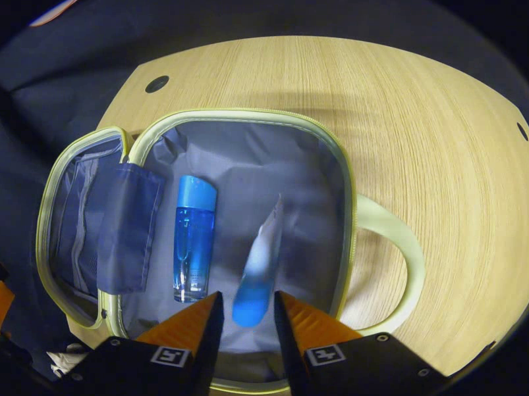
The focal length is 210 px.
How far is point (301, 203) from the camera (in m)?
0.203
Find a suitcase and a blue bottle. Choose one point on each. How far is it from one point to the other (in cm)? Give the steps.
Suitcase: pixel (242, 114), depth ≈ 17.9 cm
Blue bottle: pixel (193, 239), depth ≈ 20.7 cm
Difference in the image plane ≈ 14.3 cm
Depth difference = 20.7 − 17.9 = 2.8 cm
Straight-line distance = √(difference in the image plane² + depth difference²) = √(14.3² + 2.8²) = 14.6 cm
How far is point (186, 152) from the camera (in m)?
0.246
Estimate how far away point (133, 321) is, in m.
0.186
